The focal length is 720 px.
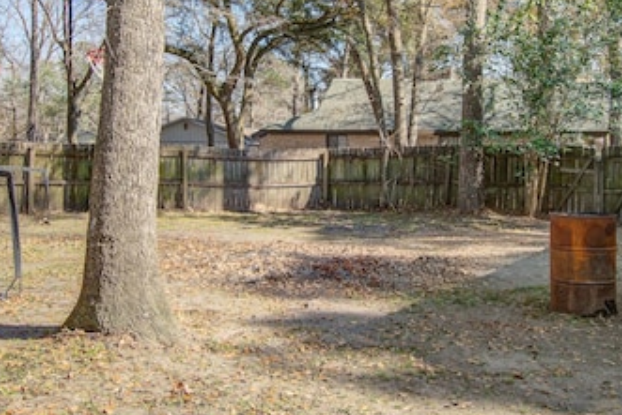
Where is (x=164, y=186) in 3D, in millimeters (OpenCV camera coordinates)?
(-3942, -580, 19564)

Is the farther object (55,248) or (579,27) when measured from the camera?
(579,27)

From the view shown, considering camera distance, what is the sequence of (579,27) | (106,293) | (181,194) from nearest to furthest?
(106,293)
(579,27)
(181,194)

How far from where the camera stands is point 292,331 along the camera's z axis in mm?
6259

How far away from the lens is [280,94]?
164ft

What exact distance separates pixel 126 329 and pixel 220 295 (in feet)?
8.69

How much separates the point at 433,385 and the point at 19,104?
5268 centimetres

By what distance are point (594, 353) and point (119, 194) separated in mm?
3796

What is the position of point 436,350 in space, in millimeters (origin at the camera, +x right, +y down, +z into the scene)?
(991, 1113, 5733)

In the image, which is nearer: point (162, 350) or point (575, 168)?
point (162, 350)

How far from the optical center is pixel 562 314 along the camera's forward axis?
698cm

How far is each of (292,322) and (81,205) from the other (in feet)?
45.3

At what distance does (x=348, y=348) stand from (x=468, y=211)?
12.3 m

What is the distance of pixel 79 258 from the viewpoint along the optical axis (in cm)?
1021

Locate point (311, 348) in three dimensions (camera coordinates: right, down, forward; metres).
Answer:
(0.00, 1.09, 5.71)

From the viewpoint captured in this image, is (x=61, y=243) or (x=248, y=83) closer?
(x=61, y=243)

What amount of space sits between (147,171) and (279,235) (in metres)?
8.92

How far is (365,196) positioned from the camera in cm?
2017

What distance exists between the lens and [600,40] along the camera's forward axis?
1472 centimetres

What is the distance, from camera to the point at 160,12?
5263 millimetres

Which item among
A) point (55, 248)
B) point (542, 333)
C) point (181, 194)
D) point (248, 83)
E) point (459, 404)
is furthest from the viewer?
point (248, 83)

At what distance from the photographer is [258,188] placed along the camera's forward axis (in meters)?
20.3

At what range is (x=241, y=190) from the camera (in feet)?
66.3
